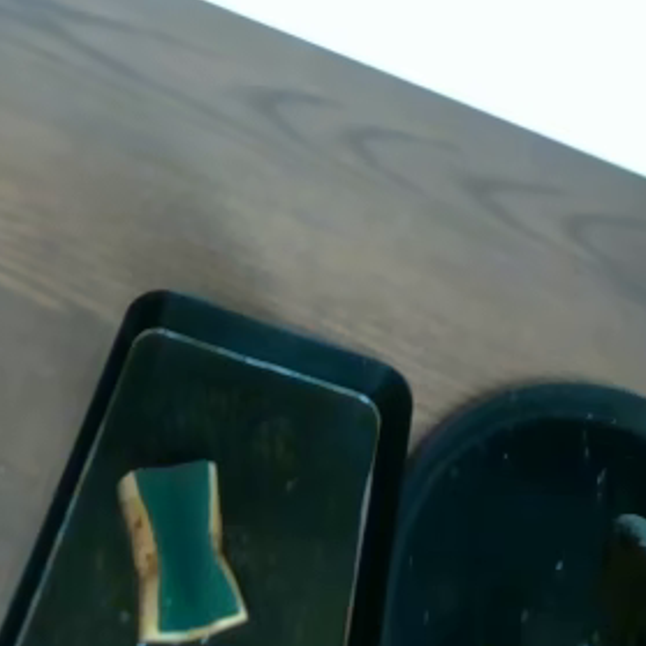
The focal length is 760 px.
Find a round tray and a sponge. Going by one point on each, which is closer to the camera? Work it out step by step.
Round tray: at (552, 459), depth ≈ 52.2 cm
Sponge: at (193, 607), depth ≈ 39.0 cm
Compare the depths: 39.0 < 52.2
Closer to the camera: sponge
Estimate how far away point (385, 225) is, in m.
0.604
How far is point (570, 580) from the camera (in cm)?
48.0
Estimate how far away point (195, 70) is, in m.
0.636
